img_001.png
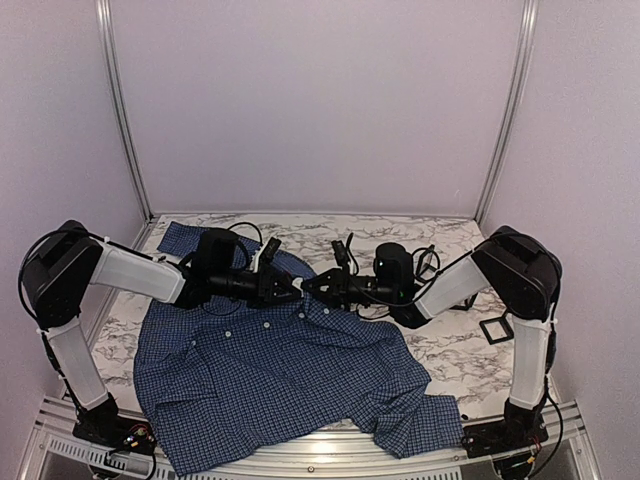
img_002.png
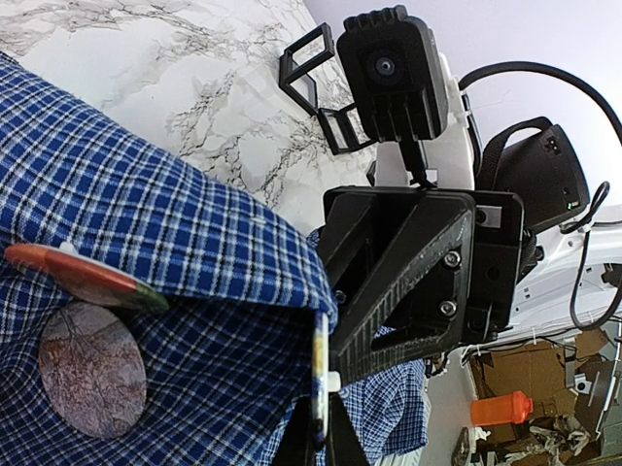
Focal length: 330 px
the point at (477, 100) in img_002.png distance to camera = 55.1 centimeters.
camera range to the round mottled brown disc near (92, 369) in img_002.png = 8.3 centimeters.
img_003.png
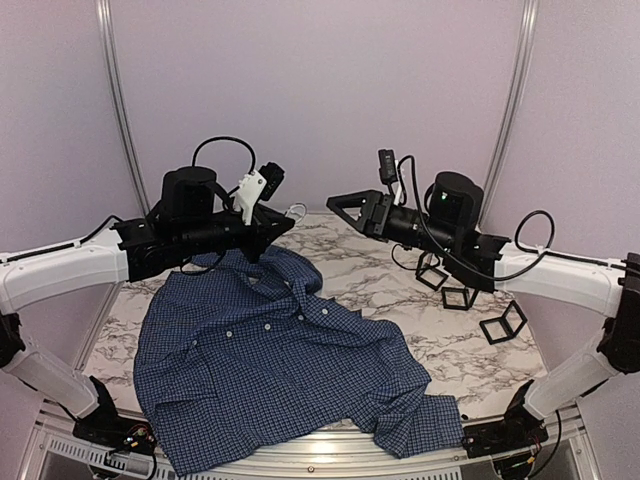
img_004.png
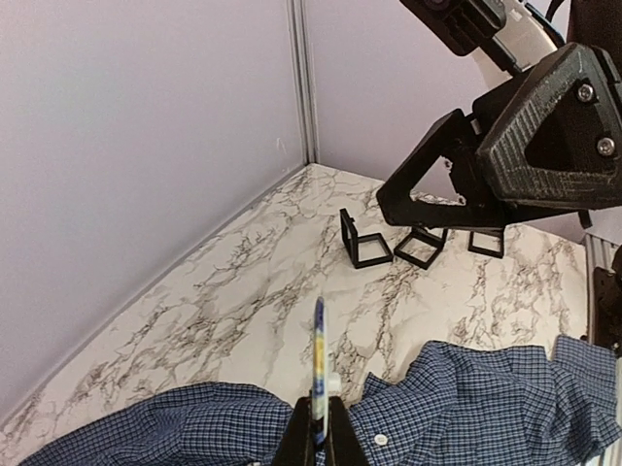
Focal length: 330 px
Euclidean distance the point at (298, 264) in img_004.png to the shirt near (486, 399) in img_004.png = 36.8 centimeters.
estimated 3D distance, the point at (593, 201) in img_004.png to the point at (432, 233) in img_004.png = 53.7 centimeters.
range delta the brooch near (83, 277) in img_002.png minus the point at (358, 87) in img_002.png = -5.4 centimeters.
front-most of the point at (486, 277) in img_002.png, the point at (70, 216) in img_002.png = The point at (70, 216) in img_002.png.
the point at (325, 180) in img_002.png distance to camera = 39.3 centimeters.
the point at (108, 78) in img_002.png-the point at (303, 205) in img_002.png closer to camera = The point at (108, 78) in img_002.png.
